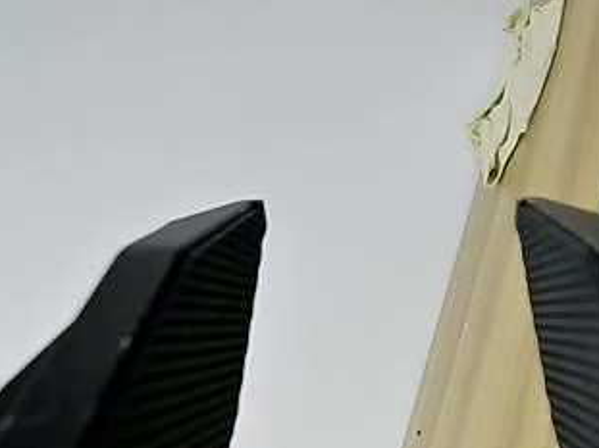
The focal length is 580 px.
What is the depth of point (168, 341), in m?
0.065
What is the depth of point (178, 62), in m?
0.710
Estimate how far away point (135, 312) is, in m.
0.064
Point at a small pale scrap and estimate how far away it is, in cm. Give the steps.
Pixel: (519, 79)
Edges: (481, 177), (543, 5)
Size in the image = √((543 - 481)² + (177 - 5)²) = 183 px
True size ≈ 21.3 cm
Distance from the camera = focal length · true size / size in the image = 580 · 21.3 / 183 = 67.5 cm
